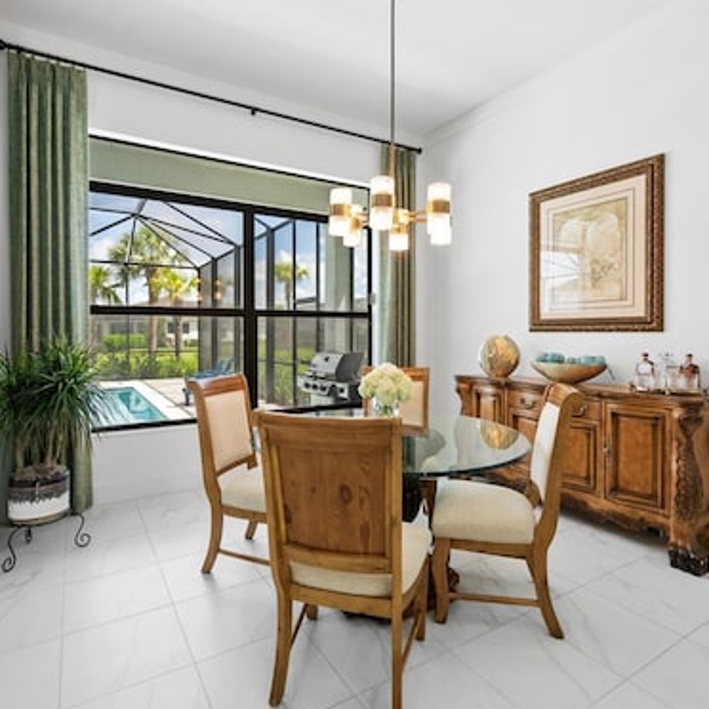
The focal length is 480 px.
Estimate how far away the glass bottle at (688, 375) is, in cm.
249.2
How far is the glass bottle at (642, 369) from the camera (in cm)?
264.5
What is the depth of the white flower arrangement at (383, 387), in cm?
205.5
